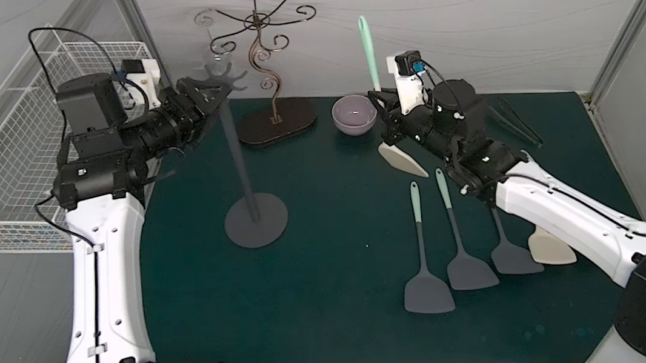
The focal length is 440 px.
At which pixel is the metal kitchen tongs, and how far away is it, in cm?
(539, 141), 114.3 cm
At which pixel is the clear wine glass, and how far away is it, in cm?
(205, 17), 93.7 cm
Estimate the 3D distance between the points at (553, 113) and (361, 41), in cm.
71.9
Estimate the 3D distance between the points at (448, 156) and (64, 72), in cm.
67.9
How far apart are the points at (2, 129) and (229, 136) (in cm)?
31.7
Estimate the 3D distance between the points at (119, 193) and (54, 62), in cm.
43.1
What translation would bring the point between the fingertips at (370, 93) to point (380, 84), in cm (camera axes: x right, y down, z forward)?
1.7, -1.3, -1.7
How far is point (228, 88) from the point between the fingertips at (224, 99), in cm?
3.9
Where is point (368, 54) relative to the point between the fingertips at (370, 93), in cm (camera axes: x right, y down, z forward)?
-0.3, -5.8, -4.3
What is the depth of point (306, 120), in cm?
116.6
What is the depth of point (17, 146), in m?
0.673
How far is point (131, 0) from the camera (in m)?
1.008
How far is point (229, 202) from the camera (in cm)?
100.5
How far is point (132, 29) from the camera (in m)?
1.054
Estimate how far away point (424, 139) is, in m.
0.665
